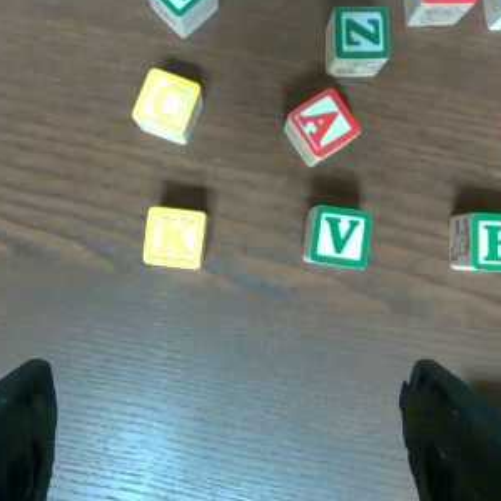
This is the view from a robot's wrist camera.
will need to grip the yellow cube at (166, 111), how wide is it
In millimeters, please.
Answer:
34 millimetres.
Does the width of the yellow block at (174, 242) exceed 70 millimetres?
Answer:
No.
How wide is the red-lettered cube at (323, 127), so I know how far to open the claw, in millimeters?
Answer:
33 millimetres.
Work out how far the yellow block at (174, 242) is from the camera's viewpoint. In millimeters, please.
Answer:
284 millimetres.
